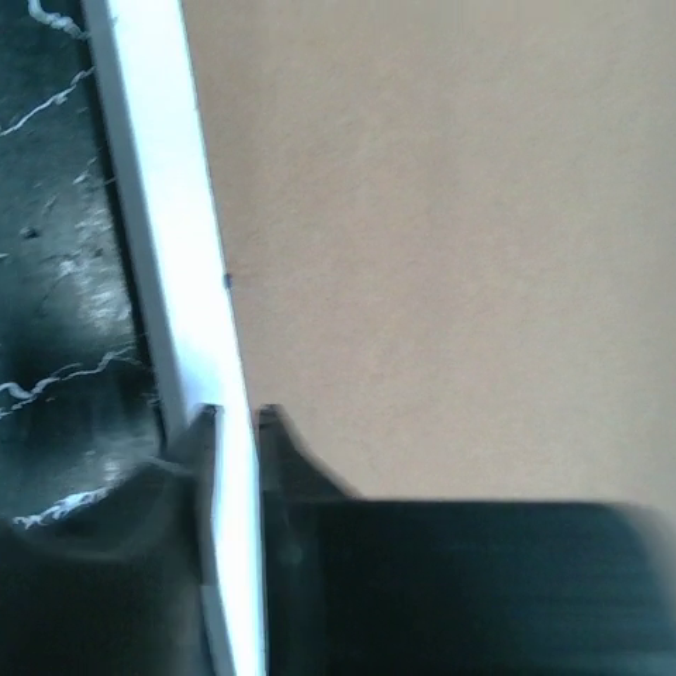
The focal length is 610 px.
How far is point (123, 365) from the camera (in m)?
0.182
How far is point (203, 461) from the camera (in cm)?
10.3
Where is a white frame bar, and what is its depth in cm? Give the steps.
Location: (206, 387)
Opposite edges: (150, 342), (234, 327)
Size in the image = sqrt((234 - 150)**2 + (342 - 327)**2) = 85 px
True size ~ 2.4 cm
Distance from the camera = focal length * true size / size in the image = 610 * 2.4 / 85 = 17.2 cm
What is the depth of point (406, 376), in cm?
21.1
